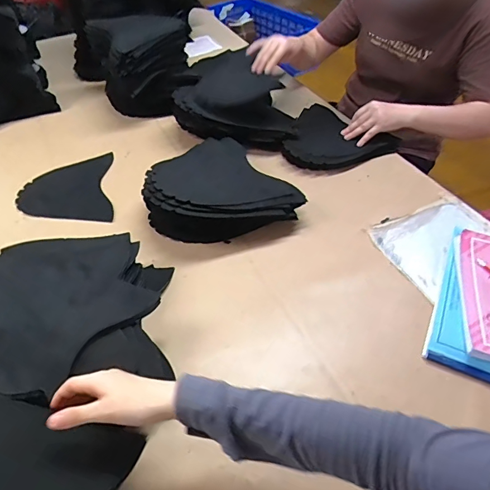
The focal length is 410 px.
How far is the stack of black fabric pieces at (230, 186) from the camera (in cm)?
84.8
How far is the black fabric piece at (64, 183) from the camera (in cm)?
96.4
